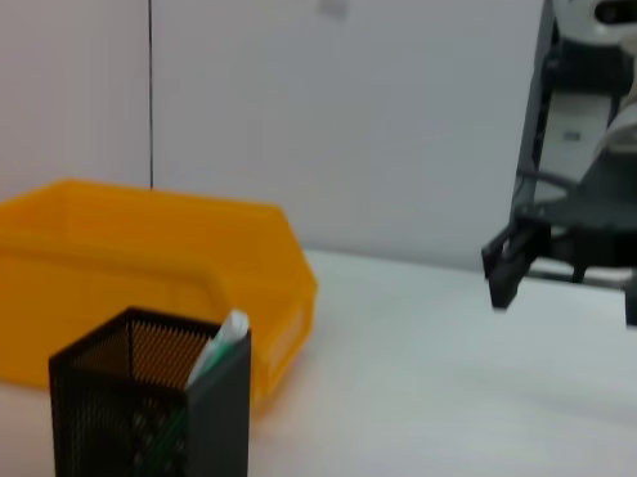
Please report the distance between the lens and the spot at pixel 55,176. Measure in m. No need to be exact. Leave out the unit. Answer: 0.71
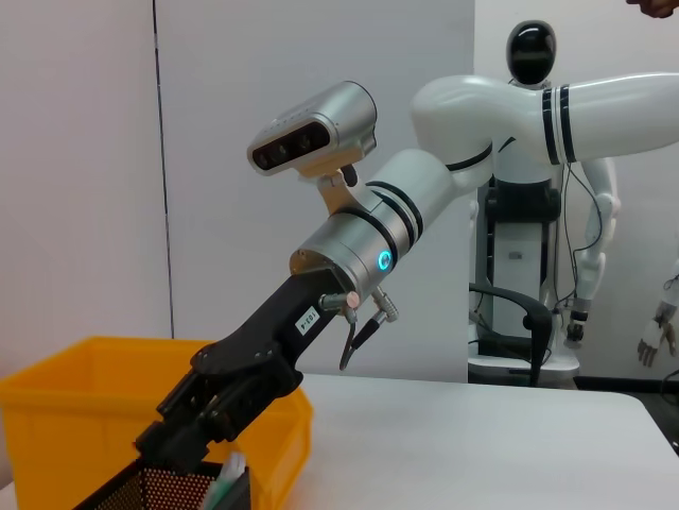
Please report the distance between the lens and the spot at pixel 541,488. Measure in m. No need to be exact. Leave out the unit. Answer: 0.56
